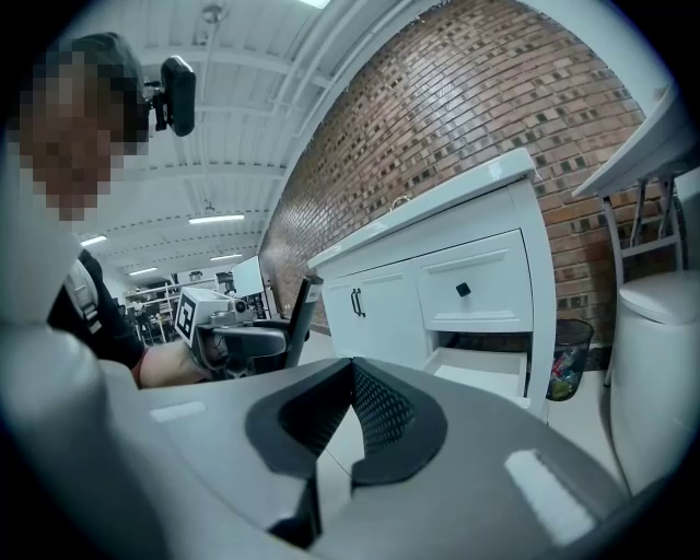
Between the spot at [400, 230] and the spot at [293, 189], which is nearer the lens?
spot at [400, 230]
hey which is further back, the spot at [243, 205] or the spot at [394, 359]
spot at [243, 205]
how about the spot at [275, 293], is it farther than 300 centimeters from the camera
yes
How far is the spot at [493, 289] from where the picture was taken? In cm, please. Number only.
30.6
